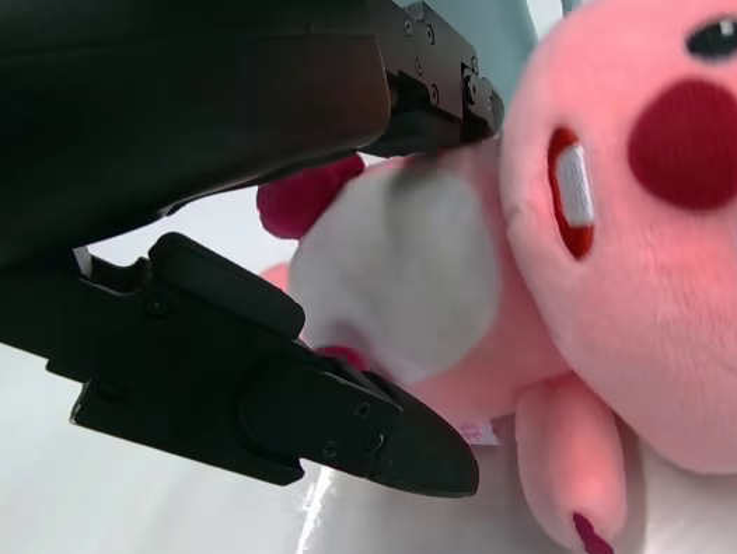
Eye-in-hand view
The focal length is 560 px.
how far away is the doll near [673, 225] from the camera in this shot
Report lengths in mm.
93 millimetres
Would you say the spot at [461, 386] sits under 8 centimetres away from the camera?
no
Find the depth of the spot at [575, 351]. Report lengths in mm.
111 millimetres
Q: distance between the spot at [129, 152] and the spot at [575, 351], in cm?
8.9 centimetres
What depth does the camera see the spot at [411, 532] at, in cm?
17.1 centimetres
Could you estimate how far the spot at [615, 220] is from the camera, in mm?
98 millimetres
